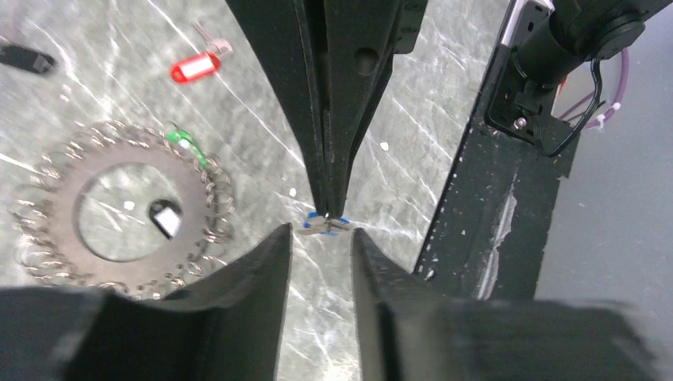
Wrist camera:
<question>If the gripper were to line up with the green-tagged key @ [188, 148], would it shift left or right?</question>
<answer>Left.</answer>
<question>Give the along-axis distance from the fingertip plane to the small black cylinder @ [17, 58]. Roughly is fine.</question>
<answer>Roughly 210 mm.</answer>
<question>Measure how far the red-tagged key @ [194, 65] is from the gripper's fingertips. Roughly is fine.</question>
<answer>Roughly 275 mm.</answer>
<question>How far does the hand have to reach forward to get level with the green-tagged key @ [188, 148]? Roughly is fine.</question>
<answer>Roughly 149 mm.</answer>
